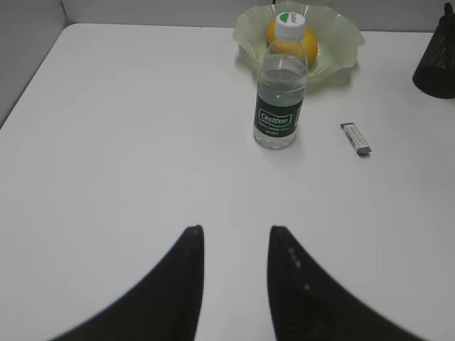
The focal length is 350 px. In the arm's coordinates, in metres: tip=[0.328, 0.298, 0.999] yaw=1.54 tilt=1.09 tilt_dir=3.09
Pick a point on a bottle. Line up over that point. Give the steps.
Bottle: at (281, 93)
Spot straight below the gripper: below the image
Offset right in the image ≈ 0.064 m
Offset up in the image ≈ 0.274 m
Image right, in the arm's axes = (cos(yaw), sin(yaw)) = (cos(1.54), sin(1.54)) = (0.031, 1.000)
Image up, in the arm's axes = (-sin(yaw), cos(yaw)) = (-1.000, 0.031)
Move = offset right · image right + offset up · image up = 0.064 · (0.031, 1.000) + 0.274 · (-1.000, 0.031) = (-0.272, 0.072) m
Goal = tip + move = (0.328, 0.298) + (-0.272, 0.072) = (0.056, 0.370) m
Length of the move = √((-0.272)² + 0.072²) = 0.281 m
Lined up before the move (within 0.02 m)? 0.281 ≥ 0.02, so no
